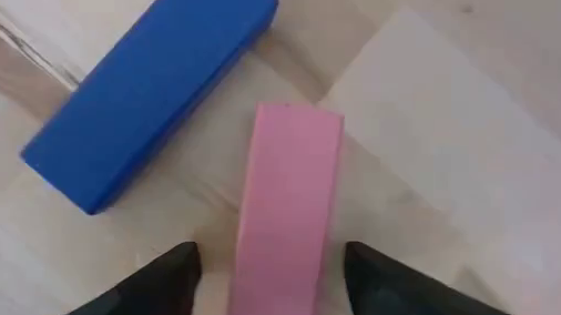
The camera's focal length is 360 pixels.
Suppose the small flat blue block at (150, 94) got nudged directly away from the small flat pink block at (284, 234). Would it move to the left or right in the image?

left

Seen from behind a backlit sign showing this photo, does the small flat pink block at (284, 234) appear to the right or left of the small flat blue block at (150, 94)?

left

